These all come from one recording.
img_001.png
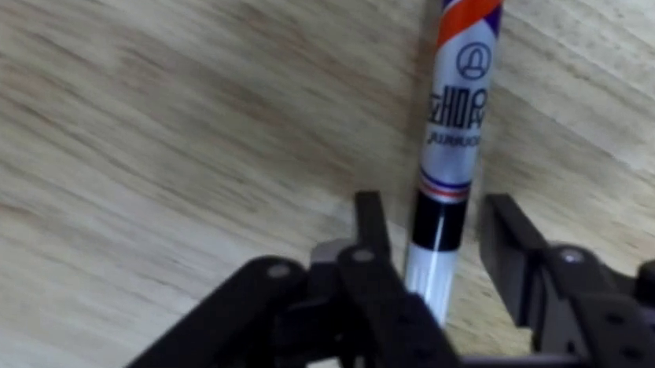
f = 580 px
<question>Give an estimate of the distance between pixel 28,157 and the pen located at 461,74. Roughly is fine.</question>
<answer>12 cm</answer>
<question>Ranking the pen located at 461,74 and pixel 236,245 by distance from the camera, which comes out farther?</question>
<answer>pixel 236,245</answer>
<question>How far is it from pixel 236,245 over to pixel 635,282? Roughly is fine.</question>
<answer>11 cm</answer>
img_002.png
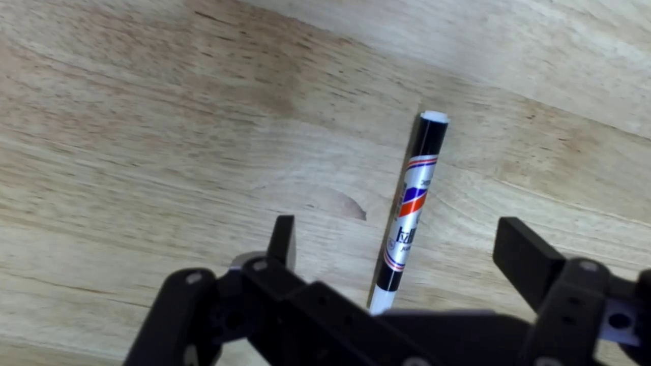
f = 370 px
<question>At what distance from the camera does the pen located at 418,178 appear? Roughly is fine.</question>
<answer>22 cm</answer>
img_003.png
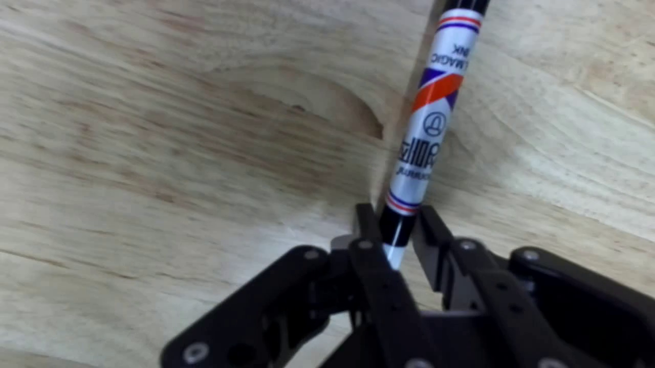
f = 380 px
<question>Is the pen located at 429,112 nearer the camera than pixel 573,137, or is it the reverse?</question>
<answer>the pen located at 429,112</answer>
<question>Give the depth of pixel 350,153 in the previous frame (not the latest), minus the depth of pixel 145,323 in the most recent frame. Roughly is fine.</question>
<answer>5 cm</answer>
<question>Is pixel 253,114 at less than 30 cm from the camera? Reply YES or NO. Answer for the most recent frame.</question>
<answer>YES</answer>
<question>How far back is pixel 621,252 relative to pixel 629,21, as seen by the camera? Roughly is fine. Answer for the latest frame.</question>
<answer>4 cm</answer>
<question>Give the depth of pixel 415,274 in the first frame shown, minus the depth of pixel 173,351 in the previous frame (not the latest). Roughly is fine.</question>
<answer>8 cm</answer>
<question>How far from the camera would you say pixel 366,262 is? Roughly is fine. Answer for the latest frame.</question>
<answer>12 cm</answer>
